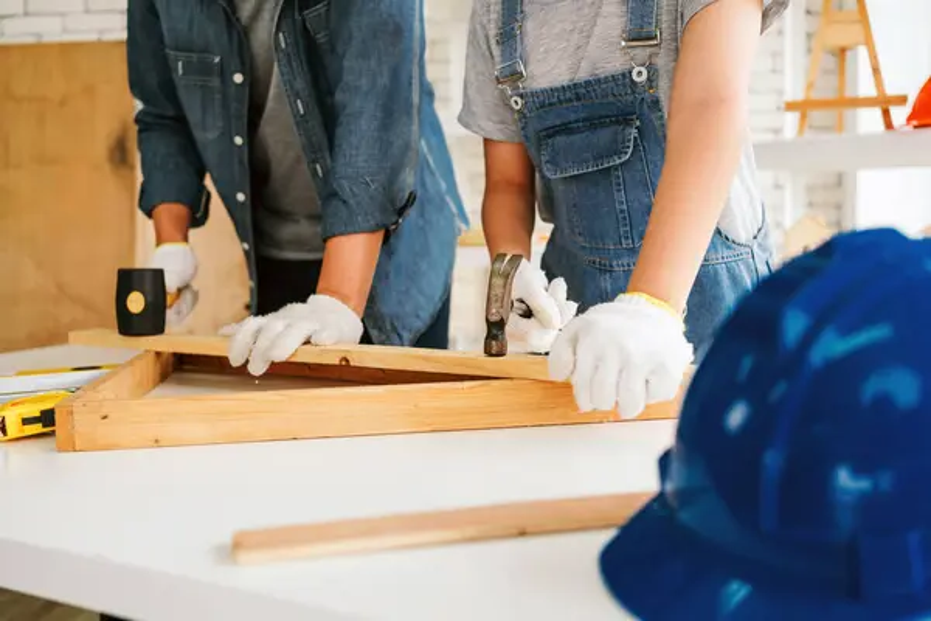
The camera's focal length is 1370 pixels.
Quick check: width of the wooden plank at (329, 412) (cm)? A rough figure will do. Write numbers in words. four centimetres
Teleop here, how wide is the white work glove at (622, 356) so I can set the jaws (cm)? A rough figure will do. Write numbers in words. ten centimetres
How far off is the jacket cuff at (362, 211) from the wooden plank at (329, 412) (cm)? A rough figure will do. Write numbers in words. forty-five centimetres
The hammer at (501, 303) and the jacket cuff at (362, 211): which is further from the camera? the jacket cuff
